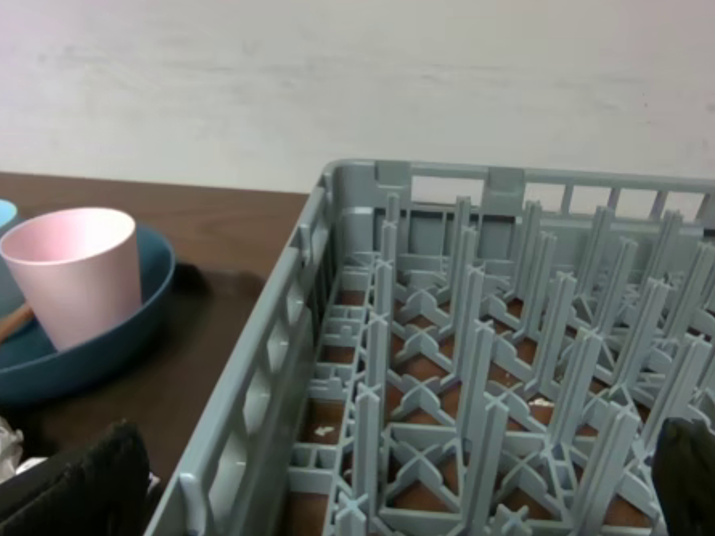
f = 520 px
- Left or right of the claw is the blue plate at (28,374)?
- left
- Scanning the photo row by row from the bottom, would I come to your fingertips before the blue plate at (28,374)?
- yes
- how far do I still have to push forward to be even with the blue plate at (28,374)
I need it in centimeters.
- 16.1 centimeters
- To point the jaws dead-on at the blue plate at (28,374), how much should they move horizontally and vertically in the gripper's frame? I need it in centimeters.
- left 19.9 centimeters and down 9.7 centimeters
